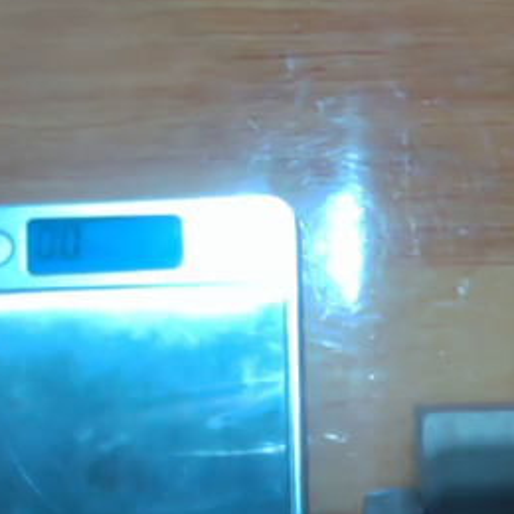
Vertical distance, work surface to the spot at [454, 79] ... 0 mm
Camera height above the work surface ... 257 mm
